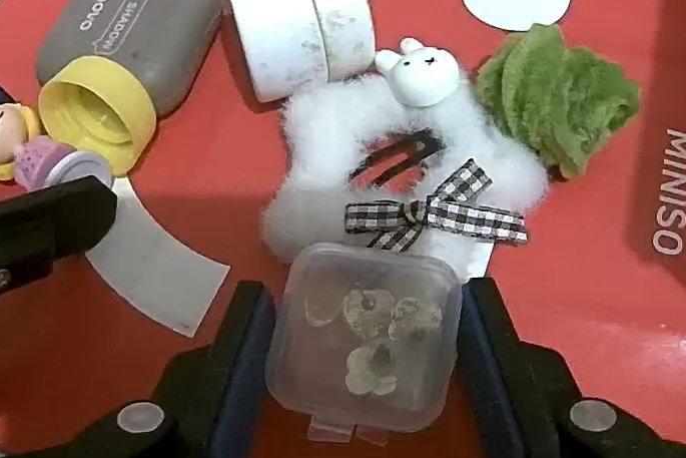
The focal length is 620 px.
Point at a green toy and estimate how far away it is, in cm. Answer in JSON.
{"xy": [546, 92], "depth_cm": 12.7}
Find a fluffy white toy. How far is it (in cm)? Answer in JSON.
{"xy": [334, 123], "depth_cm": 14.3}
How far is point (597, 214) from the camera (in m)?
0.136
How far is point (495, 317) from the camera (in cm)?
9.9
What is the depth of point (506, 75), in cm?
12.9
